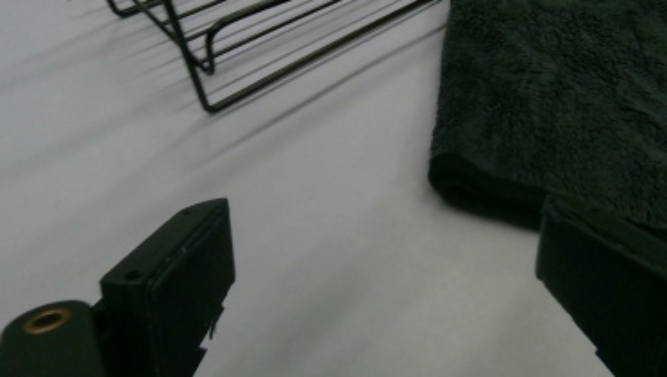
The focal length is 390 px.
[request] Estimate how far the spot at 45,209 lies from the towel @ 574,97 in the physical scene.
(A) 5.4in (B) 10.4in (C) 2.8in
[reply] B
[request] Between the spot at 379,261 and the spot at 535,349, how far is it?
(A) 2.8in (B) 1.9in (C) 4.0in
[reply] A
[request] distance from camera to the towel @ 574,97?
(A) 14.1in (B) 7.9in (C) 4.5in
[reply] B
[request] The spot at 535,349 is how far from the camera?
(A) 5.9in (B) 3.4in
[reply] A
